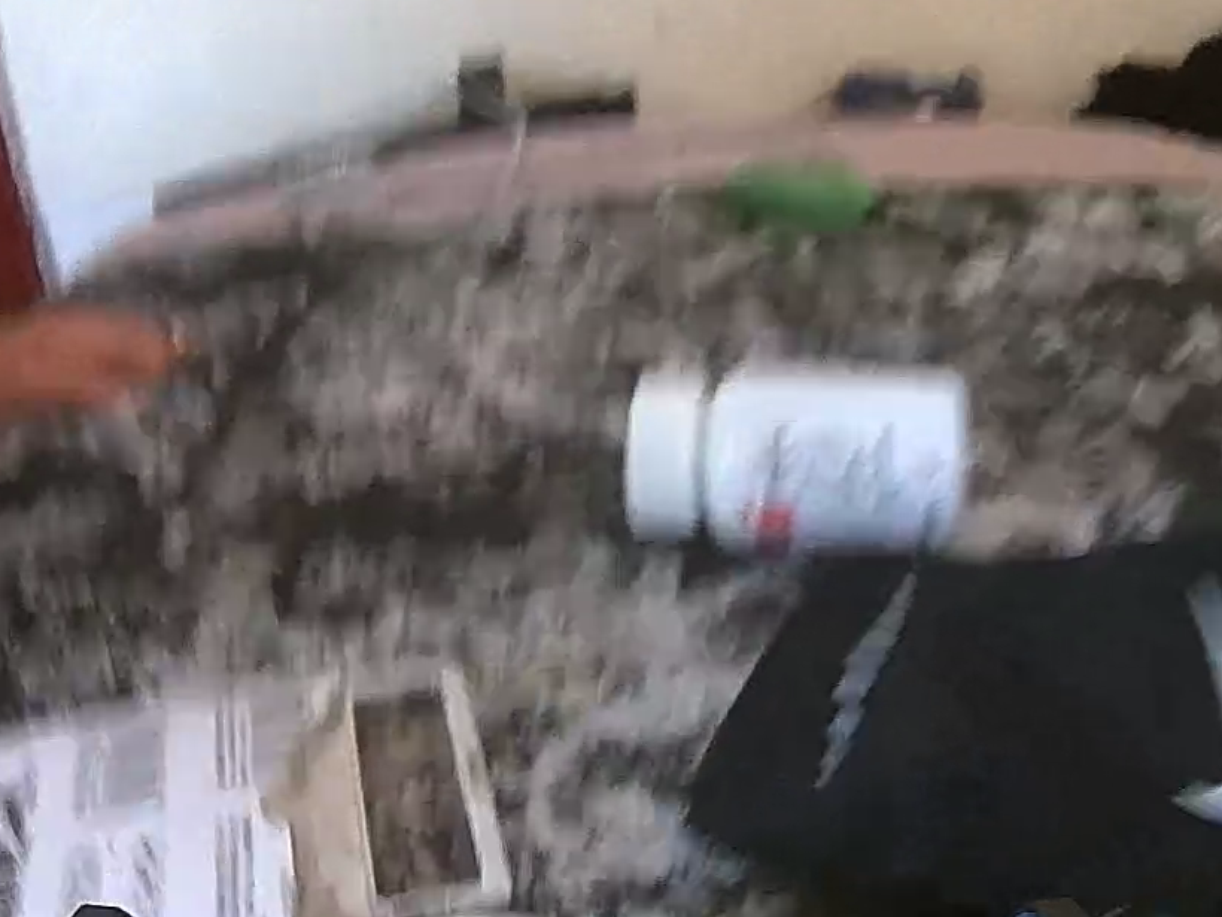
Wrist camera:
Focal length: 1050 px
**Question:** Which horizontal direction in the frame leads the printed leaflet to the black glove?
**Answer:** right

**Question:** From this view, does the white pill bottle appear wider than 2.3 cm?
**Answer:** yes

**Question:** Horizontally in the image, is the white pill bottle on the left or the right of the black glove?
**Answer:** left

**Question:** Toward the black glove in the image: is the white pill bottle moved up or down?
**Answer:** down

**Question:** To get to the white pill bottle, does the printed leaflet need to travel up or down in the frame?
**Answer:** up

